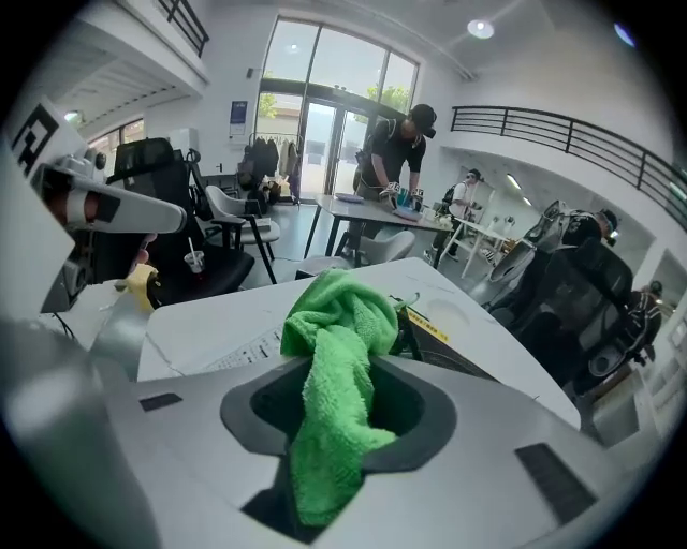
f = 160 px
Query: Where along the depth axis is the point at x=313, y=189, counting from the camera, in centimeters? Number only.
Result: 351.4
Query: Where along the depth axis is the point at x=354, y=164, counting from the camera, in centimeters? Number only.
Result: 342.4
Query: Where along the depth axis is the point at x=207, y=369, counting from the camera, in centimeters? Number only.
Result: 15.6
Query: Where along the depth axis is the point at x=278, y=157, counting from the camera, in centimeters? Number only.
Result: 263.0
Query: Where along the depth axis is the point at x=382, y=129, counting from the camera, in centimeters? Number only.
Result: 105.6
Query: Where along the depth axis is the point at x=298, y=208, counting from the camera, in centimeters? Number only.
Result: 332.7
